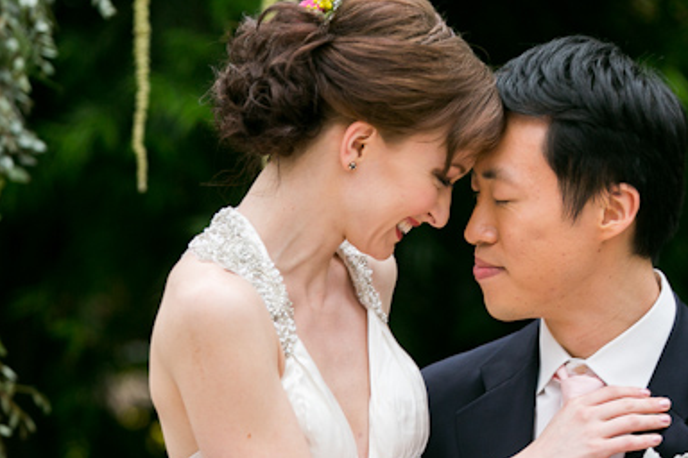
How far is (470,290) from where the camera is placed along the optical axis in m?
9.90

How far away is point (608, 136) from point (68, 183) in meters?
4.86

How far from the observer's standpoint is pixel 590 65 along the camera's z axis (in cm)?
519

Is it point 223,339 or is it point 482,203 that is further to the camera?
point 482,203

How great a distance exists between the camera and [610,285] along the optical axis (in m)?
5.34

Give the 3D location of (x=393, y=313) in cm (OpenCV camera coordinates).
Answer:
(20, 34, 956)

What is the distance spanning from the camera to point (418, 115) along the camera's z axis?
466 centimetres

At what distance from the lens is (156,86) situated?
8738mm

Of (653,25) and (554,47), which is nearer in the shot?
(554,47)

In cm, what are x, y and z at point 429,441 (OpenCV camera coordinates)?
(20, 51, 570)

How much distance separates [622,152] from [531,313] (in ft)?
1.44

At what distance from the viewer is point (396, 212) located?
15.7 feet

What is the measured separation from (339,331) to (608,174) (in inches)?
26.5

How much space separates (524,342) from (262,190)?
1.15 metres

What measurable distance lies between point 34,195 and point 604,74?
16.0 ft

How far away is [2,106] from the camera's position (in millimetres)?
5982

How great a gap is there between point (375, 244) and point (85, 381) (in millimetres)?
5868

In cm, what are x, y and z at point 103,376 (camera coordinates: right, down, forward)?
(-107, 65, 1064)

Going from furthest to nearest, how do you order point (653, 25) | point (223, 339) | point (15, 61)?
point (653, 25), point (15, 61), point (223, 339)

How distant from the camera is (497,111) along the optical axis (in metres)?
5.05

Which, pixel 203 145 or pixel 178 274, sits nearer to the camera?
pixel 178 274

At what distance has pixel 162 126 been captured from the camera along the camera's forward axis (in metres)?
9.13

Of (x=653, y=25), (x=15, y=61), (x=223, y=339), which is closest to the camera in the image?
(x=223, y=339)
